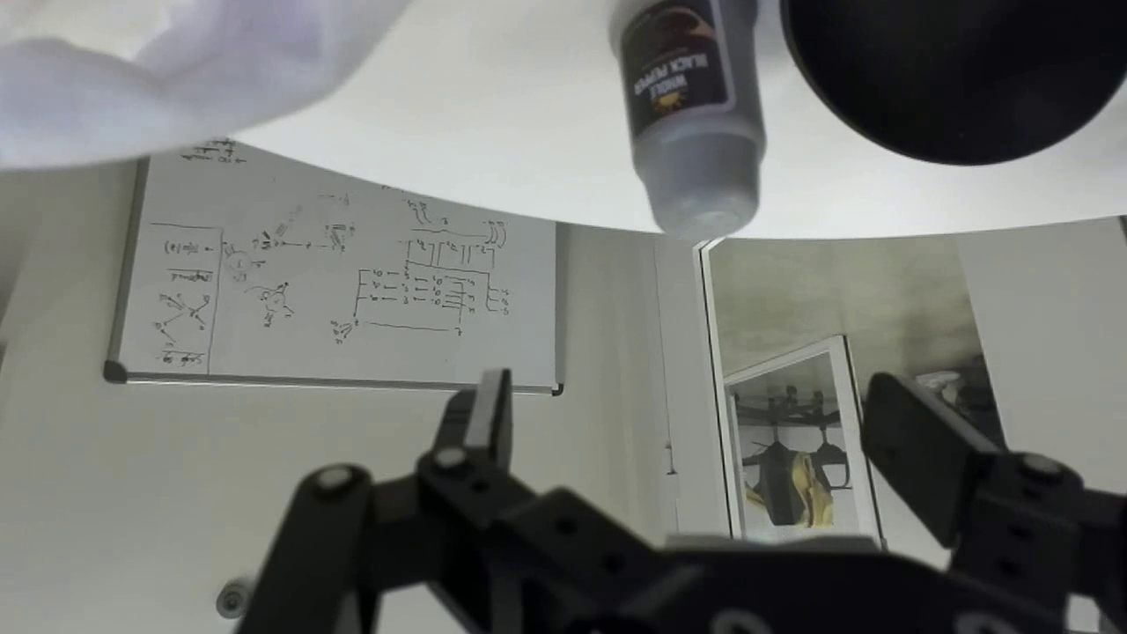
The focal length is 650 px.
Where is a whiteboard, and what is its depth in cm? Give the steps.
Position in the image: (314, 278)
Edge pixels: (125, 260), (555, 269)
Apparent size = √((555 − 125)² + (269 − 260)²) = 430 px
Physical size ≈ 89.2 cm
Depth = focal length × physical size ÷ apparent size = 650 × 89.2 ÷ 430 = 134.8 cm
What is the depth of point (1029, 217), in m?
0.35
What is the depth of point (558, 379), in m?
1.49
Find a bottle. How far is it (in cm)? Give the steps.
Position in the image: (682, 40)
Edge pixels: (629, 122), (762, 114)
Apparent size = √((762 − 629)² + (122 − 114)²) = 133 px
Physical size ≈ 3.6 cm
Depth = focal length × physical size ÷ apparent size = 650 × 3.6 ÷ 133 = 17.6 cm
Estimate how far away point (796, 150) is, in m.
0.28
